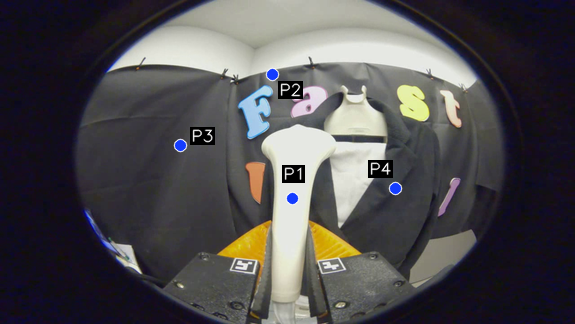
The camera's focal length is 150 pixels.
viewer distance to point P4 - 204 mm
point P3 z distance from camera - 555 mm
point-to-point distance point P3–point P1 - 716 mm
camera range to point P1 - 124 mm
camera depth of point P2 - 758 mm
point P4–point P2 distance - 962 mm
